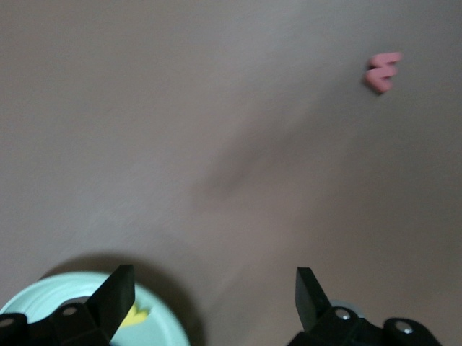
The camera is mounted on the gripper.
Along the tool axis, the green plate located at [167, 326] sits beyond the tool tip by 10.0 centimeters.
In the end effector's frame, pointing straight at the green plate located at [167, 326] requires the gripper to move down.
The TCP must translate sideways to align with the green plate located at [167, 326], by 5.4 centimeters to the left.
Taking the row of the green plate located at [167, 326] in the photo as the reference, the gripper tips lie above it.
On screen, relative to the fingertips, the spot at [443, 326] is lower.
